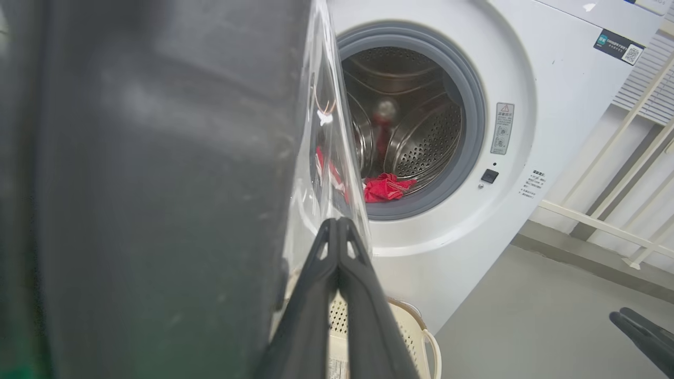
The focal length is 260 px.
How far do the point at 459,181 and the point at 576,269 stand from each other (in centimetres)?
119.1

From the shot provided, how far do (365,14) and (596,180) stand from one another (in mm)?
1461

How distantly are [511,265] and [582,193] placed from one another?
0.60 meters

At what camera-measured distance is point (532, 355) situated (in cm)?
67.4

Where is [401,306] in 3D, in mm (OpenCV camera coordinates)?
(140, 264, 550)

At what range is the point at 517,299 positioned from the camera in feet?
2.81

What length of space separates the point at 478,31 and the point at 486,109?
11.2 cm

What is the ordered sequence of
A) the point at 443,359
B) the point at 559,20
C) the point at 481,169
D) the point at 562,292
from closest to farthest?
the point at 559,20
the point at 481,169
the point at 443,359
the point at 562,292

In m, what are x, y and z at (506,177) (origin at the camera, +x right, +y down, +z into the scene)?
(0.287, -0.011, 0.427)

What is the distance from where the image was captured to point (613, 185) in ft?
3.74

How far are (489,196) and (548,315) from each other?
71.8 cm

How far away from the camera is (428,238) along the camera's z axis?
50.3 centimetres

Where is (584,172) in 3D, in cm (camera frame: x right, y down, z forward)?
(116.2, -5.5, 115.6)

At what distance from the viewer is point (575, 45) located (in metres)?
0.33

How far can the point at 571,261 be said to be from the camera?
117.7 centimetres

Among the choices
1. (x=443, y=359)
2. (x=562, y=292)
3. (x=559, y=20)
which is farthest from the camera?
(x=562, y=292)

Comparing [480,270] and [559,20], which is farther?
[480,270]

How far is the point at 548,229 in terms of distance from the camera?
131.0 centimetres

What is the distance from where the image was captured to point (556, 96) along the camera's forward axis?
35.2cm

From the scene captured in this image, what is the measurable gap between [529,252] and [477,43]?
1.17 metres

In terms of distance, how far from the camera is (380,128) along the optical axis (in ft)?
2.36

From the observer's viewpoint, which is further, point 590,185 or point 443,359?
point 590,185

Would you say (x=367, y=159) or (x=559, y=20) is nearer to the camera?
(x=559, y=20)
